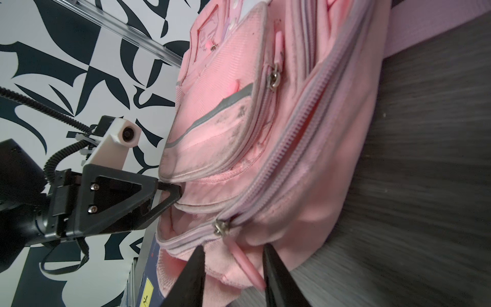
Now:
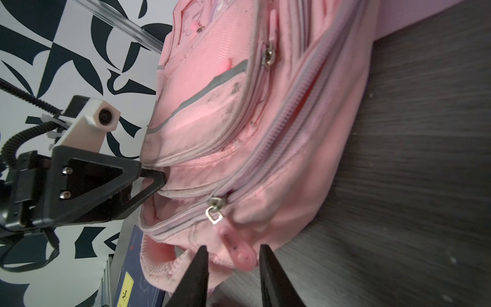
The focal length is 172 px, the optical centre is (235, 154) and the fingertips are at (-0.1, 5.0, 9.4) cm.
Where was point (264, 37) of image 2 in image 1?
[269, 60]
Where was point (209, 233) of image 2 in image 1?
[216, 254]
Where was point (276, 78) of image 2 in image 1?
[282, 99]
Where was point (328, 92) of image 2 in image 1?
[329, 121]
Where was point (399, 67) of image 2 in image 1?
[415, 85]
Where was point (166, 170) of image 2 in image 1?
[182, 183]
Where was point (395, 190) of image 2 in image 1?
[412, 221]
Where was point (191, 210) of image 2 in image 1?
[200, 229]
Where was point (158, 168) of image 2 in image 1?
[174, 183]
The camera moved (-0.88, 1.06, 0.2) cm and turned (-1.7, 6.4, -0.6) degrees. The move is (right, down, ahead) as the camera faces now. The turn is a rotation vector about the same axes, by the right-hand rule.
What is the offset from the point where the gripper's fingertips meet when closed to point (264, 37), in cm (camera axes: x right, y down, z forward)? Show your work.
Match in image 1: (269, 60)
Lens distortion: small
Corrected for the turn = (269, 60) rotated by (1.7, -6.4, 0.6) degrees = (251, 55)
Parallax in y = 55 − 37 = 18 px
Pixels from centre = 55 − 154 = -99 px
Depth = (focal length × move down − pixels from centre × move ahead) ÷ parallax = (172 × 1.06 − (-99) × 0.2) ÷ 18 = (182.32 − (-19.8)) ÷ 18 = 202.12 ÷ 18 = 11.2 cm
Right of the camera ≈ 1.9 cm
Down from the camera ≈ -7.2 cm
Offset = (right, down, depth) − fingertips = (1.9, -7.2, 11.2) − (-0.1, 5.0, 9.4) = (2.0, -12.2, 1.8) cm
Between the fingers? no
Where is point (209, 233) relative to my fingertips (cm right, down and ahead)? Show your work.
Match in image 1: (216, 254)
Lens distortion: small, but non-square pixels can throw off triangulation
Depth ≈ 10.8 cm
Right of the camera ≈ -1.6 cm
Down from the camera ≈ 4.7 cm
Offset = (right, down, depth) − fingertips = (-1.6, 4.7, 10.8) − (-0.1, 5.0, 9.4) = (-1.5, -0.3, 1.4) cm
Between the fingers? maybe
